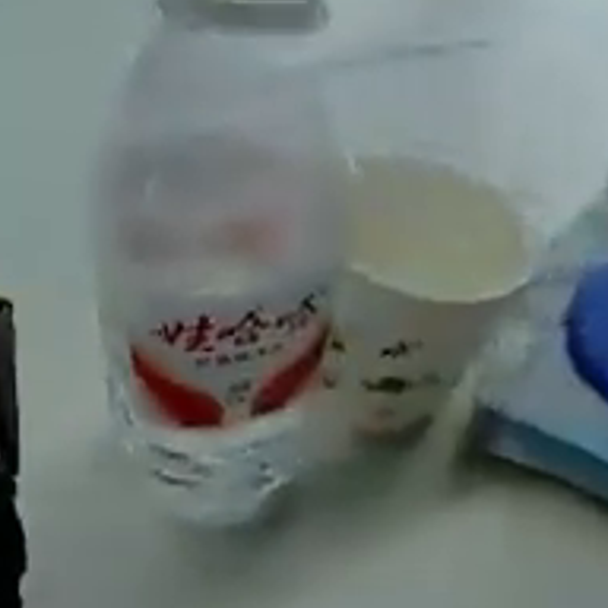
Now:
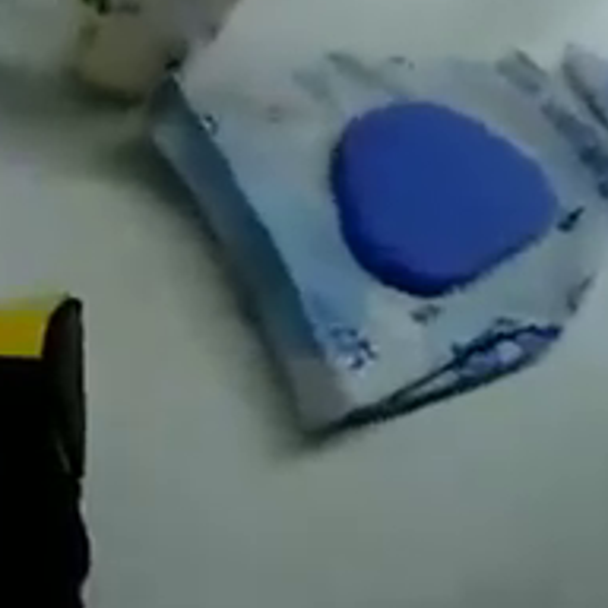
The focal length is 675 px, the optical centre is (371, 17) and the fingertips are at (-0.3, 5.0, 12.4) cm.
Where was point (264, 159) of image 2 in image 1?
[550, 406]
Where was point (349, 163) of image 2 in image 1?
[591, 361]
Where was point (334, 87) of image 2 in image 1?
[535, 305]
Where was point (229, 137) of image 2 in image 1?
[525, 410]
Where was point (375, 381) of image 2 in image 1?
out of view
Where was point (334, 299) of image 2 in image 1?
out of view
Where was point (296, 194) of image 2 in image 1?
[584, 414]
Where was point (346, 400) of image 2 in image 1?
out of view
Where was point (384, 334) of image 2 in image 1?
out of view
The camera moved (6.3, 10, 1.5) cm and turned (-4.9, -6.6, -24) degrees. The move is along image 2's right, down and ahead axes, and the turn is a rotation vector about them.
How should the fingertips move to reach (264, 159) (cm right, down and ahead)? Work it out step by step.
Match in image 1: (550, 406)
Lens distortion: too large to triangulate
Estimated depth ≈ 20.2 cm
Right of the camera ≈ -3.3 cm
Down from the camera ≈ 4.4 cm
From the fingertips = (right, down, depth) − fingertips = (-3.3, 4.4, 20.2) − (-0.3, 5.0, 12.4) = (-3.0, -0.6, 7.8) cm
Between the fingers? no
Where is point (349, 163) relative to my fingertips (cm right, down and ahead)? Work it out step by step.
Match in image 1: (591, 361)
Lens distortion: too large to triangulate
Estimated depth ≈ 22.3 cm
Right of the camera = (x − centre x) × depth / focal length = (349 − 371) × 22.3 / 675 = -0.7 cm
Down from the camera = (y − centre y) × depth / focal length = (163 − 17) × 22.3 / 675 = 4.8 cm
From the fingertips = (right, down, depth) − fingertips = (-0.7, 4.8, 22.3) − (-0.3, 5.0, 12.4) = (-0.4, -0.2, 9.9) cm
Between the fingers? no
